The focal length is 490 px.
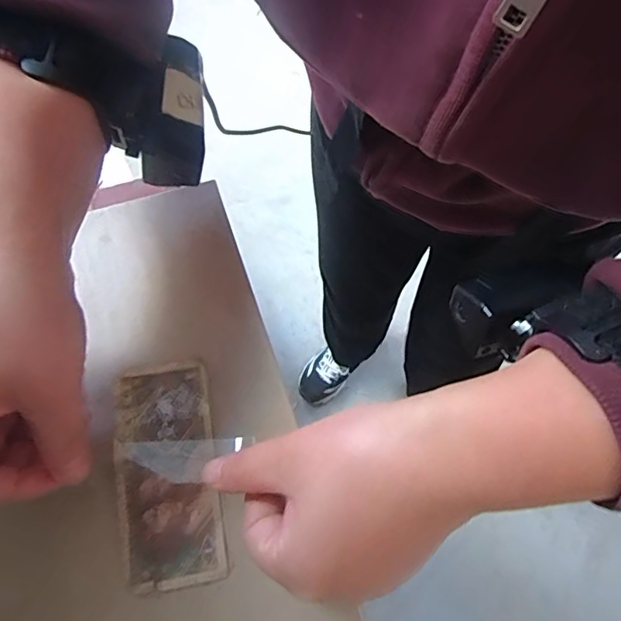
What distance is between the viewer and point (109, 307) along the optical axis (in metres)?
0.292

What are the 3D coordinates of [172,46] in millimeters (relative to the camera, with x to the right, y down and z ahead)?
(-69, -132, 246)

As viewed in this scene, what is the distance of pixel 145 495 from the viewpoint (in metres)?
0.255

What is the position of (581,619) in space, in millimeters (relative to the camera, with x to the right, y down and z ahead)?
(556, 633, 1011)

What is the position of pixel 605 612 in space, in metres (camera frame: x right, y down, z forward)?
(0.602, 0.615, 1.005)

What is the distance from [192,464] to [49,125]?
175mm

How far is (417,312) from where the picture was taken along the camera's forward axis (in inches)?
32.25

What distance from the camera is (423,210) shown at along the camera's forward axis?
1.194 ft

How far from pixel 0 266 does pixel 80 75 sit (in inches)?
3.44

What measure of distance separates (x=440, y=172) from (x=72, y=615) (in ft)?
1.069

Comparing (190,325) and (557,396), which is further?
(190,325)

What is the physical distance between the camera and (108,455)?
259 millimetres

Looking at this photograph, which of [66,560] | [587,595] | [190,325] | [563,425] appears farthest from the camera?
[587,595]

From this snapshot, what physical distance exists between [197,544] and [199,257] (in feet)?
0.543

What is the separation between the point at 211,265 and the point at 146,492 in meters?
0.136

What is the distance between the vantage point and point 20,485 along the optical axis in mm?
216

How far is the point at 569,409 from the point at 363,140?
237 mm

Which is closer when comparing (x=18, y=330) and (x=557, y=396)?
(x=557, y=396)

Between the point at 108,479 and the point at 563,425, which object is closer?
the point at 563,425

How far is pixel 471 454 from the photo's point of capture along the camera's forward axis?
17.0cm

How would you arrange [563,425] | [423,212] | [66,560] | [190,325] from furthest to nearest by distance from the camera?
[423,212], [190,325], [66,560], [563,425]

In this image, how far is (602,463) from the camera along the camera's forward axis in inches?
6.25

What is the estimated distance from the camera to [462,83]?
0.171 metres
